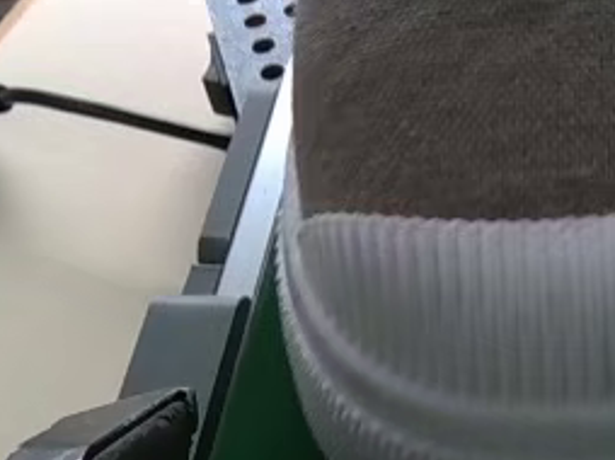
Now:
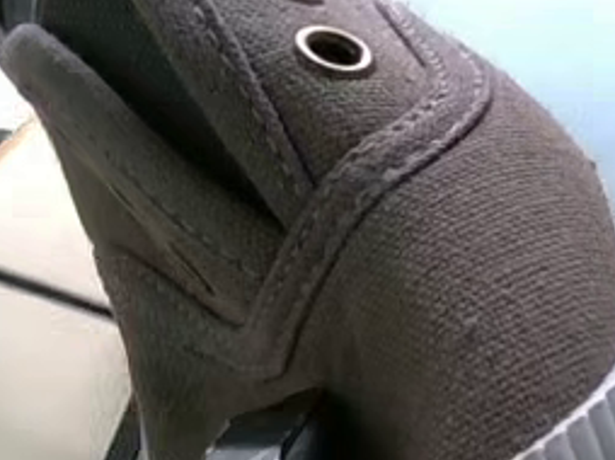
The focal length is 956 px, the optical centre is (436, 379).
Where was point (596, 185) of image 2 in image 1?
moved
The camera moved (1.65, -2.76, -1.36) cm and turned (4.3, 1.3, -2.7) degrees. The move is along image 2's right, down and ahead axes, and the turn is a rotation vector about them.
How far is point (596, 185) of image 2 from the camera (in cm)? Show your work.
Same point in image 1: it moved, so can't triangulate
Depth: about 9.5 cm
